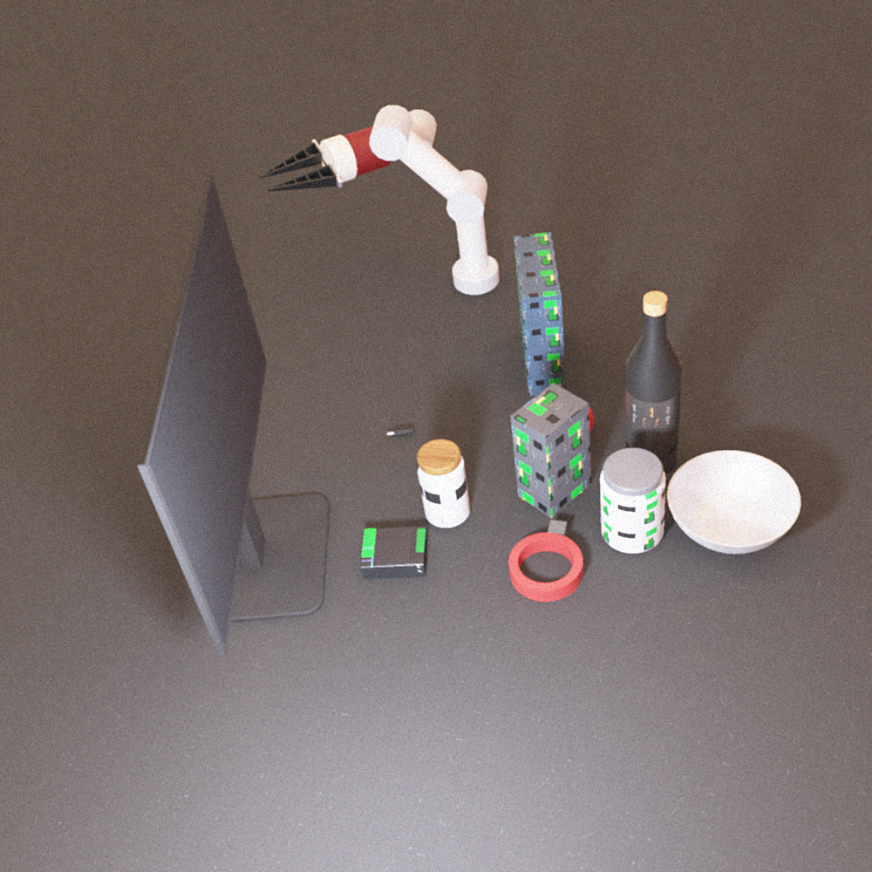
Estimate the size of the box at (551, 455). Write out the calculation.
Real span ≈ 18.8 cm
Endpoints: (549, 386), (553, 515)
Span in pixels = √((553 − 549)² + (515 − 386)²) = 129 px
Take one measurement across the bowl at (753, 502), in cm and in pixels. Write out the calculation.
Real span ≈ 17.3 cm
Endpoints: (669, 502), (800, 502)
Span in pixels = 800 − 669 = 131 px
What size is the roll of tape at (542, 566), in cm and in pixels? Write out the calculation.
Real span ≈ 9.6 cm
Endpoints: (510, 569), (581, 564)
Span in pixels = √((581 − 510)² + (569 − 564)²) = 71 px
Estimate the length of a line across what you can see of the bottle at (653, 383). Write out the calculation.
Real span ≈ 7.4 cm
Endpoints: (625, 383), (680, 383)
Span in pixels = 680 − 625 = 55 px
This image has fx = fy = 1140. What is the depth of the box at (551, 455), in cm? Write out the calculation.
Depth = focal length × real span ÷ span in pixels = 1140 × 18.8 ÷ 129 = 166.1 cm
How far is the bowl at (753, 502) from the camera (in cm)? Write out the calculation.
Depth = focal length × real span ÷ span in pixels = 1140 × 17.3 ÷ 131 = 150.5 cm
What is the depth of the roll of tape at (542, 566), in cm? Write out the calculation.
Depth = focal length × real span ÷ span in pixels = 1140 × 9.6 ÷ 71 = 154.1 cm
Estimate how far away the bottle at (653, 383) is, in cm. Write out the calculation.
Depth = focal length × real span ÷ span in pixels = 1140 × 7.4 ÷ 55 = 153.4 cm
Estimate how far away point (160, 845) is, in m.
1.350
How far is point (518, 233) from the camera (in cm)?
214.5
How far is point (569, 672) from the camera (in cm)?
145.3
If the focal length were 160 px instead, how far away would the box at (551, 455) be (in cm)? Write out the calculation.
Depth = focal length × real span ÷ span in pixels = 160 × 18.8 ÷ 129 = 23.3 cm
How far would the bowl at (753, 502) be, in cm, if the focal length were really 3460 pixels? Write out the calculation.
Depth = focal length × real span ÷ span in pixels = 3460 × 17.3 ÷ 131 = 456.9 cm
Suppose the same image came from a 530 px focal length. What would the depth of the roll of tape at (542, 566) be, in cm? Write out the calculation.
Depth = focal length × real span ÷ span in pixels = 530 × 9.6 ÷ 71 = 71.7 cm
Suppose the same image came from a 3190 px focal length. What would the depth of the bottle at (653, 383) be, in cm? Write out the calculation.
Depth = focal length × real span ÷ span in pixels = 3190 × 7.4 ÷ 55 = 429.2 cm
